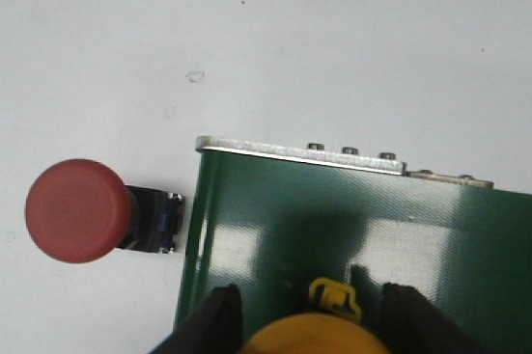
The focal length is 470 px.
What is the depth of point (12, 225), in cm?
25.1
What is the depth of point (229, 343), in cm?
9.6
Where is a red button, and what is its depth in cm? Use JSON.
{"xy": [78, 203], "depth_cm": 17.6}
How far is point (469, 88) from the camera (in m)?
0.251
